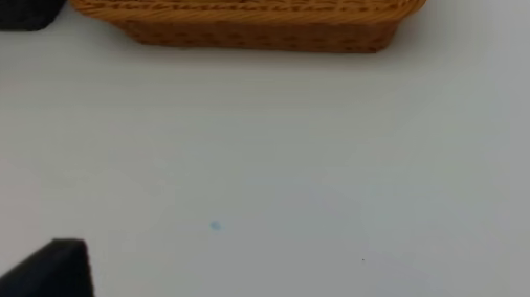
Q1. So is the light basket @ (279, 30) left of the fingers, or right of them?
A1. left

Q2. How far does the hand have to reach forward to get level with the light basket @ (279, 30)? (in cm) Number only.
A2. 42.1

